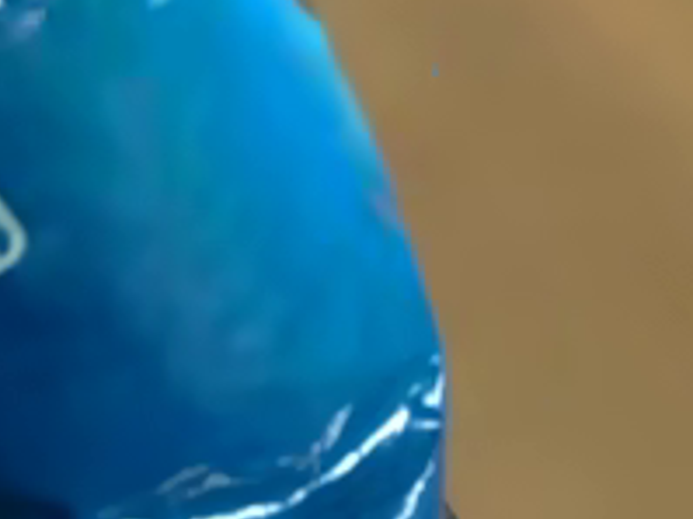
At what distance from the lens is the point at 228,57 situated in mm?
60

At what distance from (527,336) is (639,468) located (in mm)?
75

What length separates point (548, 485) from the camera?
333mm

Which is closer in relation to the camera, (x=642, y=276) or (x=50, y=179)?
(x=50, y=179)

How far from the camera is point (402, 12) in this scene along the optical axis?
289mm

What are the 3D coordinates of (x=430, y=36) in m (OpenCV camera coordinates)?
(0.022, -0.060, 0.298)

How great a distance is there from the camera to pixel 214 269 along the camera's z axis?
2.45 inches

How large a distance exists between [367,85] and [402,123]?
0.050 feet

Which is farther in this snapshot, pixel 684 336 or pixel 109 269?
pixel 684 336

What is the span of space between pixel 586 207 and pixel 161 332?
0.992 ft

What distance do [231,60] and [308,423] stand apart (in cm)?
2.1

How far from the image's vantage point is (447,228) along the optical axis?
0.988ft

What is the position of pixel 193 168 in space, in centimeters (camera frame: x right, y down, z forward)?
(-0.8, -0.5, 6.0)

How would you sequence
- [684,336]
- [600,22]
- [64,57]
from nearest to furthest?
[64,57]
[600,22]
[684,336]

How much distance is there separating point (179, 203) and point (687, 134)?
0.367 m

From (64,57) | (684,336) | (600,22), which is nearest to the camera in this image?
(64,57)

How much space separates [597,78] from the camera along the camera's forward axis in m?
0.357

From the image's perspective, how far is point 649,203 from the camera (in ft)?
1.243

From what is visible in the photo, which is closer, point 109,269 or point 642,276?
point 109,269

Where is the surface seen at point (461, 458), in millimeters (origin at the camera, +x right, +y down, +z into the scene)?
(30, 51, 305)

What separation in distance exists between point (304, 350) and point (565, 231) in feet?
0.939

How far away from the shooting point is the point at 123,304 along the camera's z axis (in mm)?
61

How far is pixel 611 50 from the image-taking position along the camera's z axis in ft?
1.196
